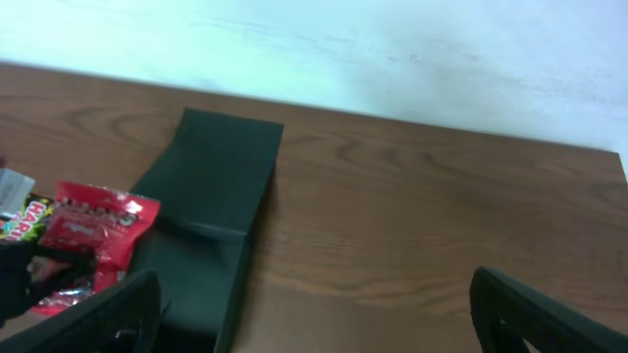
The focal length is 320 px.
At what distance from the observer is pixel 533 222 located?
0.565m

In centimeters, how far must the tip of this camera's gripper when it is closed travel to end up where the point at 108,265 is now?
39.9

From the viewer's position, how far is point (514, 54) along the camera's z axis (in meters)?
0.486

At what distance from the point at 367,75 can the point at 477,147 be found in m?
0.264

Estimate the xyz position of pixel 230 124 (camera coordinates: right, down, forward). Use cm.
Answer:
(-15.9, -10.0, 62.5)

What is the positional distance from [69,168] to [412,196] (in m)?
0.629

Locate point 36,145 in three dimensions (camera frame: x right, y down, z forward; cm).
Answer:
(-51.6, -5.5, 59.4)

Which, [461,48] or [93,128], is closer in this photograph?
[461,48]

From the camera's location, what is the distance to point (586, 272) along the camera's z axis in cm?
53.2

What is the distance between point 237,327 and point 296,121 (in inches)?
15.05

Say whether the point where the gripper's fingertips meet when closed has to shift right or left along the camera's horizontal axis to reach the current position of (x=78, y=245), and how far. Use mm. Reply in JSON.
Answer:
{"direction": "left", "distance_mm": 284}

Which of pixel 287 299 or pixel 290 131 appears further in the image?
pixel 290 131

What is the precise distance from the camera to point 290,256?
52.8 cm

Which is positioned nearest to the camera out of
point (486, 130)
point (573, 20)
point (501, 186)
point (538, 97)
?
point (573, 20)

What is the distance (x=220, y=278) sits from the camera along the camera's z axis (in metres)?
0.507

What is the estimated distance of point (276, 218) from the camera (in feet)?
1.817

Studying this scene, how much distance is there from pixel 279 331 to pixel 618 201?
0.657m

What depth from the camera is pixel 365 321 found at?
49.2 cm

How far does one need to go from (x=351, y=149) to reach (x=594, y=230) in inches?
17.89

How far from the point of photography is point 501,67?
50.9 cm

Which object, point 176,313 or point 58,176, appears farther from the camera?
point 58,176

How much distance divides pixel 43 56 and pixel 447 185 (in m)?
0.848

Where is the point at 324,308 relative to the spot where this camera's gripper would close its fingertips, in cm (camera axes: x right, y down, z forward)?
(2.1, 17.4, 40.3)

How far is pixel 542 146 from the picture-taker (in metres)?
0.630

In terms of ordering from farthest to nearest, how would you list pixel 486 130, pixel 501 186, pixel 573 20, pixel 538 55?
pixel 486 130, pixel 501 186, pixel 538 55, pixel 573 20

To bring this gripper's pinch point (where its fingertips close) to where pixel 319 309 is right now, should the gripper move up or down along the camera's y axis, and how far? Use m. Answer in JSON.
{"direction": "down", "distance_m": 0.175}

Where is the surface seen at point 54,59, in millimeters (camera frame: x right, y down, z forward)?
(-532, -240, 653)
